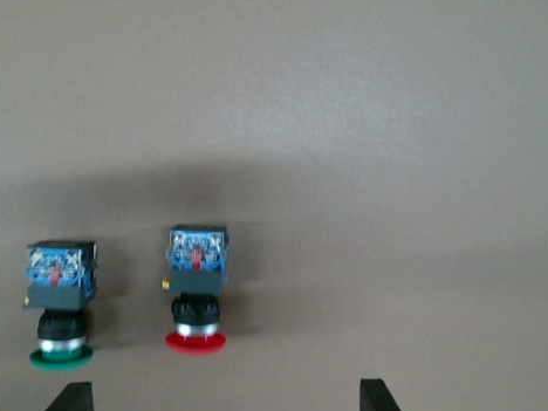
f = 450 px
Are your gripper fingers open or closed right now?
They are open, with a wide gap between them.
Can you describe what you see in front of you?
Two push-button switches, one with a green cap and one with a red cap, lie on a plain greyish surface, with dark gripper fingertips at the bottom edge.
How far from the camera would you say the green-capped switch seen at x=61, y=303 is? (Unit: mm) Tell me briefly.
In camera coordinates, the green-capped switch seen at x=61, y=303 has a depth of 274 mm.
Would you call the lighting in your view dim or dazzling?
Dim
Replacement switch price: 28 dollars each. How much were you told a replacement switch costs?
A replacement switch costs 28 dollars.
